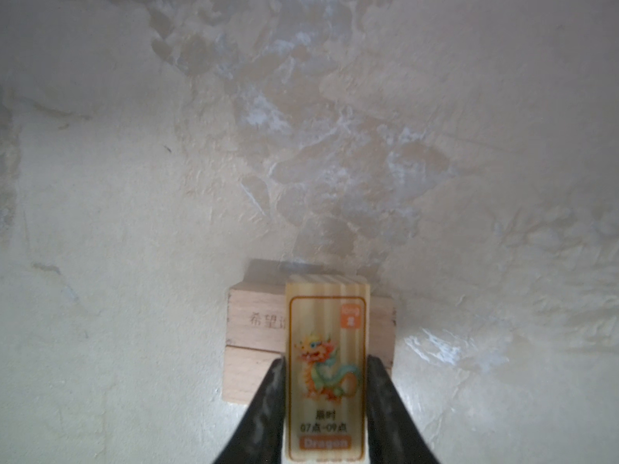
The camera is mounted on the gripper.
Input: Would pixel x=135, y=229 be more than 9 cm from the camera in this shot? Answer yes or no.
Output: yes
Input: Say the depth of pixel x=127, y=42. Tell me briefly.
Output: The estimated depth of pixel x=127, y=42 from the camera is 13.9 cm.
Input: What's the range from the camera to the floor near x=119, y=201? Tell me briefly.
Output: The camera sees the floor near x=119, y=201 at a depth of 14.5 cm.
